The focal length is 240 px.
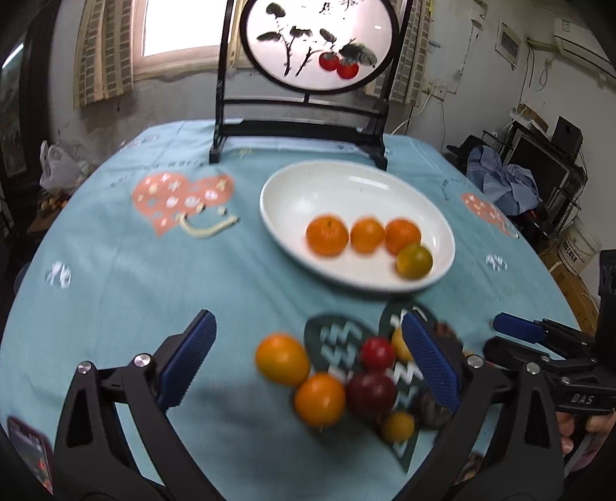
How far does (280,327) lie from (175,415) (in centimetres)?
11.8

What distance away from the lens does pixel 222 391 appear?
0.144 m

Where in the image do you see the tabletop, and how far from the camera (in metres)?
(116, 278), 0.184 metres

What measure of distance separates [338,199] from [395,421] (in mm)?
293

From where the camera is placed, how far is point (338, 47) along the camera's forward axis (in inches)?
13.10

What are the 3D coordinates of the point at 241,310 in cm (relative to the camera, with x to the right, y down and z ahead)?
(-5.9, 5.8, 19.8)

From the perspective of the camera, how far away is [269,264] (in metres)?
0.240

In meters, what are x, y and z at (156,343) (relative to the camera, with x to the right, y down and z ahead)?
(-0.127, 0.083, 0.156)

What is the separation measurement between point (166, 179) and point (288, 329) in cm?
28.9

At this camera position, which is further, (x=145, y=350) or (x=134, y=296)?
(x=134, y=296)

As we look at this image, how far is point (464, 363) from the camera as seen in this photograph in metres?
0.063

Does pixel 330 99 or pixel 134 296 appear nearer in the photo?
pixel 134 296

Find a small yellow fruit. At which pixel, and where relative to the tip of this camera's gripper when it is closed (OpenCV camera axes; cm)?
[397,425], offset (6.5, 9.6, -0.6)

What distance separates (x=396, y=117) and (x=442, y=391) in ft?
4.142

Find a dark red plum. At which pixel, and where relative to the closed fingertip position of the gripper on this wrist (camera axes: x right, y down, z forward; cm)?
(372, 392), offset (4.4, 6.5, 0.3)

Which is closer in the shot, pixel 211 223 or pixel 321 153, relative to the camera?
pixel 211 223

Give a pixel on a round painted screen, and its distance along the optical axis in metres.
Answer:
[319, 43], 0.328 metres

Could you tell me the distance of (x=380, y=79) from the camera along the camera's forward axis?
0.731 m

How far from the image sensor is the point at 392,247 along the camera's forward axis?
25.9 centimetres

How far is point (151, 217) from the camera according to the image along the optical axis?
25.2 cm

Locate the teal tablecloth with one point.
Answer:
(96, 308)

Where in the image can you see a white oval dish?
(308, 192)

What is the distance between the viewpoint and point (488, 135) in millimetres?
1049
